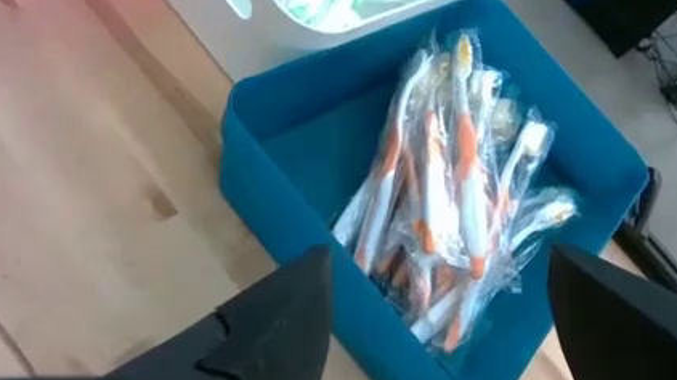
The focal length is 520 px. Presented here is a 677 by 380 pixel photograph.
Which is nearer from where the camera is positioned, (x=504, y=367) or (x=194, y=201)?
(x=504, y=367)

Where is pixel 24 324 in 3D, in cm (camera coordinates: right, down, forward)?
(-12.6, 5.5, 22.9)

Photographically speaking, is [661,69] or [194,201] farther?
[661,69]

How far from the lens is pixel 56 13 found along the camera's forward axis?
1.009 ft

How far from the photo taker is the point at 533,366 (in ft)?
1.030

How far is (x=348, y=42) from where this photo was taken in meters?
0.288

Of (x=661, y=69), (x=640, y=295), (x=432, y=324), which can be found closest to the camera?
(x=640, y=295)

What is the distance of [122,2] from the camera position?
33.0 cm

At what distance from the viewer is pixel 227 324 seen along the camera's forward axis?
7.3 centimetres

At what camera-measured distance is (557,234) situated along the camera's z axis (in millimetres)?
346

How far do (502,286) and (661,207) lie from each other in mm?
2057

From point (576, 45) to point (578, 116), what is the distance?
2.264 meters

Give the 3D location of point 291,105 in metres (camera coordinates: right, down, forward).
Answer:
(-0.026, -0.048, 0.301)

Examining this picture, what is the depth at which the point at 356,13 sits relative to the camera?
33.6 cm

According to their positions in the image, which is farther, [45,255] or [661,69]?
[661,69]

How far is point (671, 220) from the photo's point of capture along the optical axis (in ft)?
6.318

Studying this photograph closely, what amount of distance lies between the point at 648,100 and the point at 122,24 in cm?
261.8

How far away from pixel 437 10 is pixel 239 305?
0.987 ft

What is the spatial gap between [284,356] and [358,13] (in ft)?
0.972

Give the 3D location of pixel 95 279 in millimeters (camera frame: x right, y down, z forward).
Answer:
(-107, 40, 247)

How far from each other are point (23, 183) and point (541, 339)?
0.821 ft

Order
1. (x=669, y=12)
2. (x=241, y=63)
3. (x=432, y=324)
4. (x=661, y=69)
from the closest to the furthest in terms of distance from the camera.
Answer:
(x=432, y=324)
(x=241, y=63)
(x=669, y=12)
(x=661, y=69)

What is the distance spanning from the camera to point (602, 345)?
0.263 feet
